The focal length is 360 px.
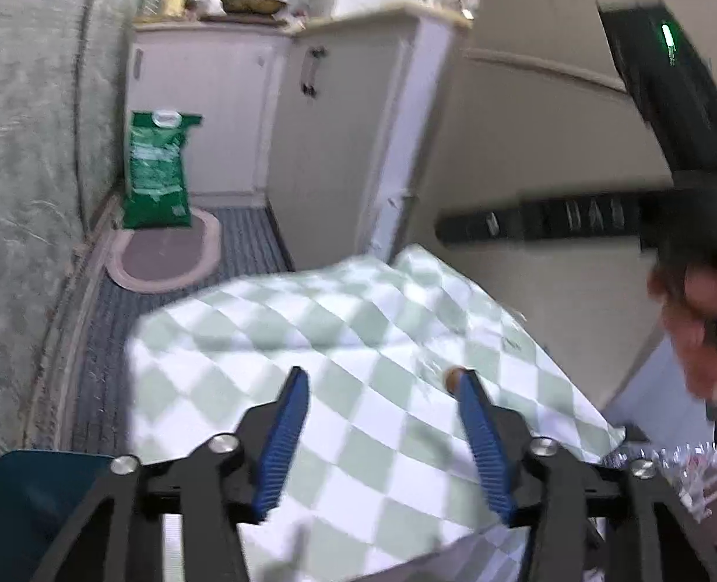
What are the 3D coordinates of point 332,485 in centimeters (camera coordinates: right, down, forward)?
(-1.4, 9.4, 15.5)

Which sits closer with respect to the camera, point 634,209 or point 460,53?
point 634,209

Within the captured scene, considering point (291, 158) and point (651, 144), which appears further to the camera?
point (291, 158)

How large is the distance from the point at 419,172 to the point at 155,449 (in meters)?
0.536

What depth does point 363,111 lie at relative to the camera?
55.7 cm

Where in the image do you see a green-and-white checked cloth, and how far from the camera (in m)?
(326, 341), 0.236 m

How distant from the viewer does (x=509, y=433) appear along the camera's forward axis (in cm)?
8.3

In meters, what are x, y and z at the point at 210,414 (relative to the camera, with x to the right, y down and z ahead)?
(-0.079, 0.065, 0.170)

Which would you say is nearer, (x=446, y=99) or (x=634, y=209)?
(x=634, y=209)

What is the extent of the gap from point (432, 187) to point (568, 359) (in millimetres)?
315

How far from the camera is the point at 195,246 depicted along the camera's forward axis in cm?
109.1

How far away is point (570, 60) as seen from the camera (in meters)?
0.260

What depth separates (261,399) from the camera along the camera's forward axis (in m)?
0.190

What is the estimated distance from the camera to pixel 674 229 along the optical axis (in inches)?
3.08

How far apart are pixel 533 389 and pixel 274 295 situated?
0.661ft

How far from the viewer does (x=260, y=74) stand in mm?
1084

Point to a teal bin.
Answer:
(35,511)

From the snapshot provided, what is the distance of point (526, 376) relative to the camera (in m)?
0.234

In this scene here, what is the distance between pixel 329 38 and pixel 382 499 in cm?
90.0
